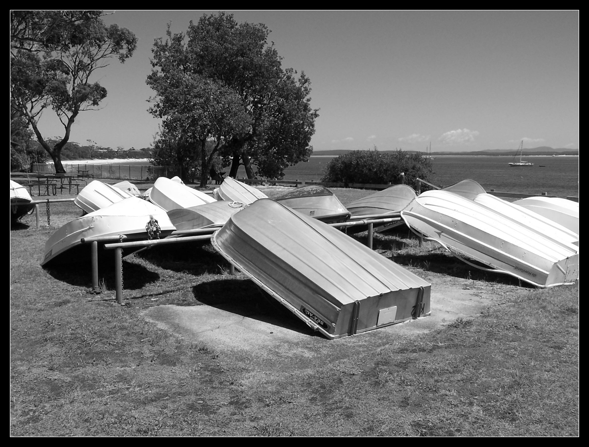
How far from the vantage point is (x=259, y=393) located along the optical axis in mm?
4844

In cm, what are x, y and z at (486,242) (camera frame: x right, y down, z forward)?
(351, 34, 969)

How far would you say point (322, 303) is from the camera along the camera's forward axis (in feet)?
21.2

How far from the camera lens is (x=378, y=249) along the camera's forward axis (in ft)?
40.9

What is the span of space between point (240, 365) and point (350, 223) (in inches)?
220

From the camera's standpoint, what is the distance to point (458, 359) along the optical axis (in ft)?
18.5

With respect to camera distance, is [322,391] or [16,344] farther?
[16,344]

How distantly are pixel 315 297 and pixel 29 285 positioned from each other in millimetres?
5103

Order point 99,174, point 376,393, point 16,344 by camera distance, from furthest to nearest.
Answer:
point 99,174, point 16,344, point 376,393

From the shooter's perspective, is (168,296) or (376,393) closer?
(376,393)

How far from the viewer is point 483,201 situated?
12000mm

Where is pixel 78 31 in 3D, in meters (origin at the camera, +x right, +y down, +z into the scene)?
(-13.75, -12.18, 33.72)

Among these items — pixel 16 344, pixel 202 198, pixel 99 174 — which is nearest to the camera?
pixel 16 344

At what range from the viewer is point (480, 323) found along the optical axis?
6941 millimetres

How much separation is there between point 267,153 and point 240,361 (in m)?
32.0

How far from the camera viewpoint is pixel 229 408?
4531 mm

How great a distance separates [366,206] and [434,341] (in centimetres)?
751

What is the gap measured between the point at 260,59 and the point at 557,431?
32255 millimetres

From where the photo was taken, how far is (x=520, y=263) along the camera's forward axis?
920 centimetres

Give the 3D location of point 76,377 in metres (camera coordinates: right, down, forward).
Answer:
(-2.12, 1.49, 5.14)

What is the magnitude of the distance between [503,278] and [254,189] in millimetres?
8191

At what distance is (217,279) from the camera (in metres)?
9.34
